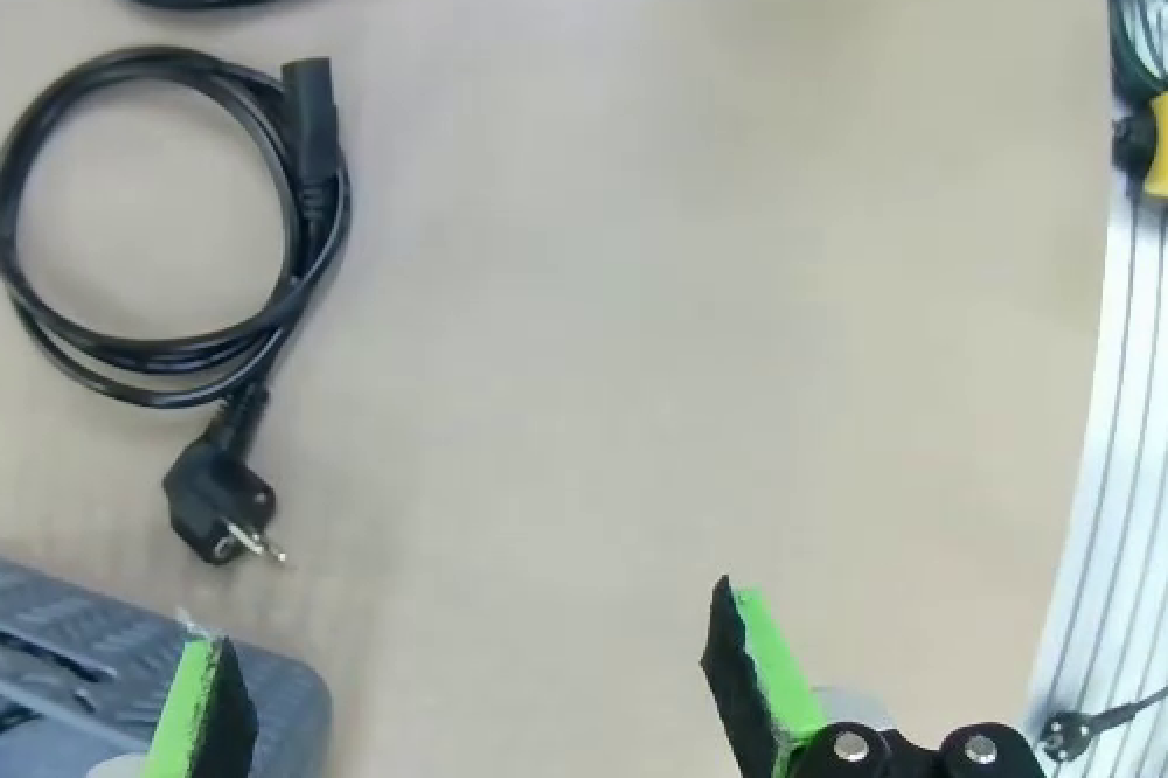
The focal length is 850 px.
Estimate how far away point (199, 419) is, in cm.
32.3
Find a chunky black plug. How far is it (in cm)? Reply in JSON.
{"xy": [223, 505], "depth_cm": 29.3}
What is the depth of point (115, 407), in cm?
32.4
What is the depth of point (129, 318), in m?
0.322
